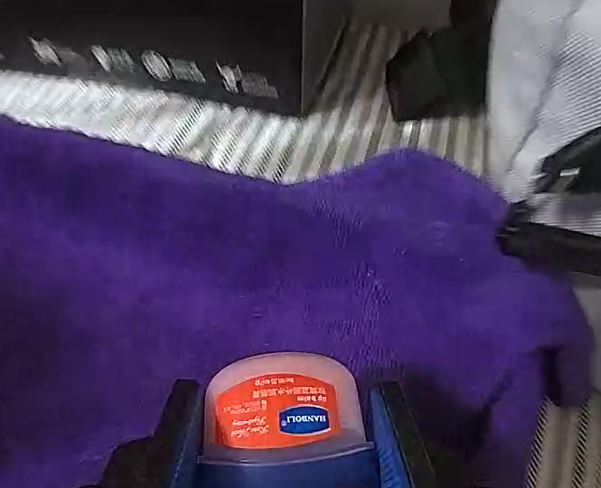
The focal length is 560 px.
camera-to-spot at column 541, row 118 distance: 12.8 centimetres
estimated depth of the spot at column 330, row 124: 22.7 centimetres
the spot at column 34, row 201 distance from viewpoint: 18.6 centimetres
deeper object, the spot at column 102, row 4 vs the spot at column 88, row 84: the spot at column 88, row 84
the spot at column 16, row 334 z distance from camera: 16.2 centimetres
